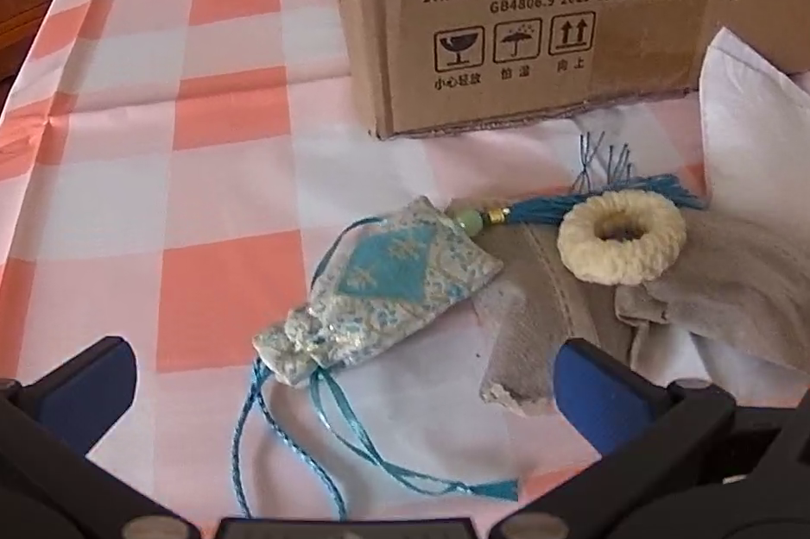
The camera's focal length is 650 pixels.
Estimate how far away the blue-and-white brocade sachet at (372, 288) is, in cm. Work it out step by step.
Actual size ≈ 7.6 cm
Endpoints: (262, 362), (462, 229)
Apparent size = √((462 - 262)² + (362 - 229)²) = 240 px
Distance = focal length × actual size / apparent size = 650 × 7.6 / 240 = 20.6 cm
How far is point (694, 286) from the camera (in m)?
0.179
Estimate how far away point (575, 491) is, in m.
0.066
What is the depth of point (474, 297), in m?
0.210
